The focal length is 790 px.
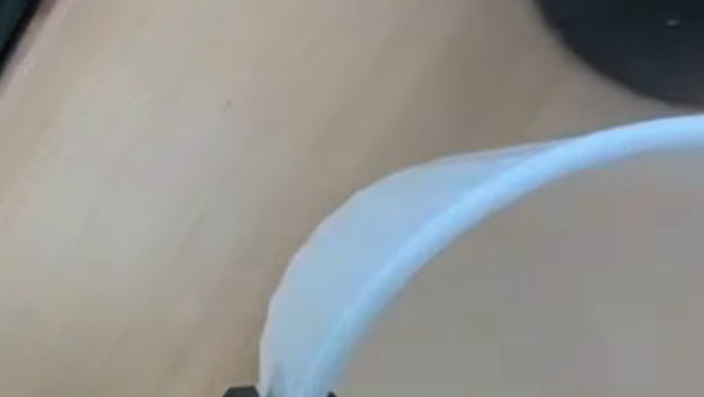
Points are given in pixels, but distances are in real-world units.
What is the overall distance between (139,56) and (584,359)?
0.363 feet

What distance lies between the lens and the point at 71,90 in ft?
0.57

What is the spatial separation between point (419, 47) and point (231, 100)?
0.04 m

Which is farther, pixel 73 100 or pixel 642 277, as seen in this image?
pixel 73 100

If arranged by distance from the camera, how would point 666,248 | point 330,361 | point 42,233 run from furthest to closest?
point 42,233 → point 666,248 → point 330,361

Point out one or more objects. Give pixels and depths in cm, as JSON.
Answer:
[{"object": "shelf", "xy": [216, 156], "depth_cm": 17.6}]

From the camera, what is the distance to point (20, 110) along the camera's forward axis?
0.561 ft

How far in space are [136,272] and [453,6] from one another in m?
0.09

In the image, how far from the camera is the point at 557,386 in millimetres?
142

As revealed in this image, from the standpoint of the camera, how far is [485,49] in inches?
7.38

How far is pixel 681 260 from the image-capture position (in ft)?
0.43

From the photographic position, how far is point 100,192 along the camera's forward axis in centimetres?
17.2

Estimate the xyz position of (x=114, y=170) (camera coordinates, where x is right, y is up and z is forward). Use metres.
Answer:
(-0.054, 0.007, 0.173)

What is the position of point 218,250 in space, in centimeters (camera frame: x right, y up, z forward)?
(-3.0, -1.2, 17.5)

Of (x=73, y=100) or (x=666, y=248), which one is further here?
(x=73, y=100)

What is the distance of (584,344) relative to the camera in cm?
14.0

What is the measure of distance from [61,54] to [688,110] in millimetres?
141

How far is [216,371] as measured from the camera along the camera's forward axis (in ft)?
0.57
